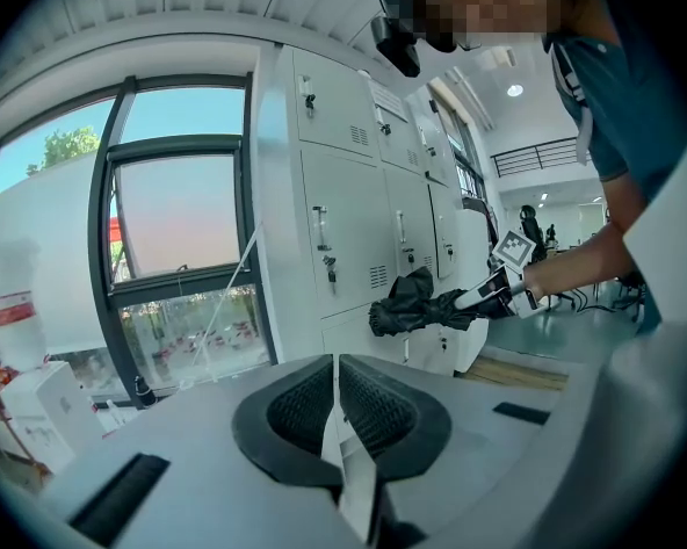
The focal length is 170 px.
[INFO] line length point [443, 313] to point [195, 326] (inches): 48.5
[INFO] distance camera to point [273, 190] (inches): 19.9
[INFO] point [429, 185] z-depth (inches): 28.0
